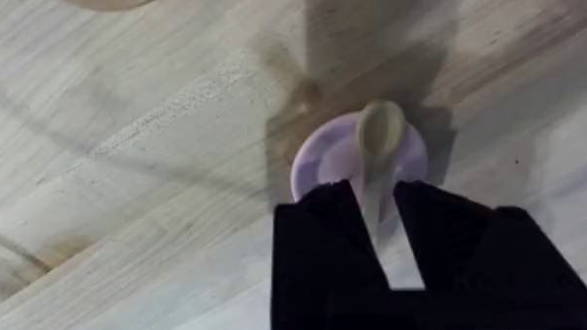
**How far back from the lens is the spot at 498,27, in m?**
About 0.184 m.

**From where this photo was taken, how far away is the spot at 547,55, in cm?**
About 19.5 cm.

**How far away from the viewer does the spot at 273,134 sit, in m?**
About 0.198 m.

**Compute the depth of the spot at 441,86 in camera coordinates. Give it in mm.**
About 196 mm.

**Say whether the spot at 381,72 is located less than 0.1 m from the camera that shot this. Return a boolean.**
False

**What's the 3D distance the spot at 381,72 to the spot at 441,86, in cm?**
About 3.6 cm.

